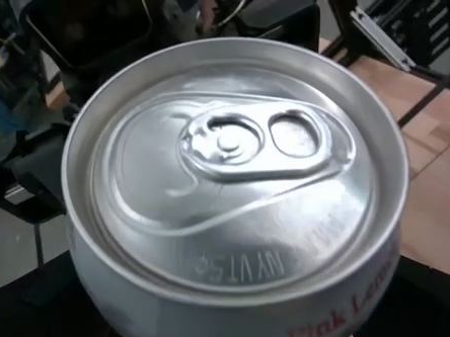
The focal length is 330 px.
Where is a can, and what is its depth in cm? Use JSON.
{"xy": [236, 166], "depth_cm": 6.7}
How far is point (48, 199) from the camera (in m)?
0.170
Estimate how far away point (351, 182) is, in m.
0.065
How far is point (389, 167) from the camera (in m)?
0.067
